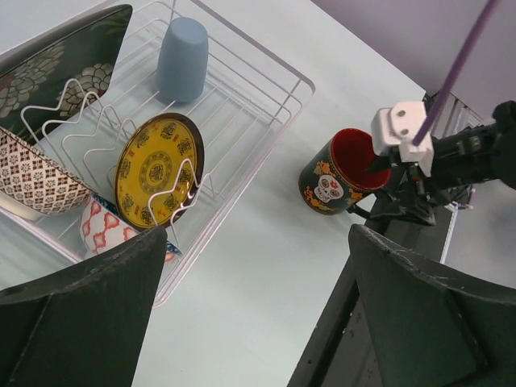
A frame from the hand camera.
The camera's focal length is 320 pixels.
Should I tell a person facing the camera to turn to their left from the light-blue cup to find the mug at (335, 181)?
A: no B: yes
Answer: B: yes
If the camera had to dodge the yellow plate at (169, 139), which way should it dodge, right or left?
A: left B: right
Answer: B: right
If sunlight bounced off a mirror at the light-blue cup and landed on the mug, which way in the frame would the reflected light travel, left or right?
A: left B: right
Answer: B: right
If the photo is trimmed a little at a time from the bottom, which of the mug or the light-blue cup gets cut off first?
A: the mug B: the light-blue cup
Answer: A: the mug
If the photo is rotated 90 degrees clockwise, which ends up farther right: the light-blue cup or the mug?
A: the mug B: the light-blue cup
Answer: B: the light-blue cup
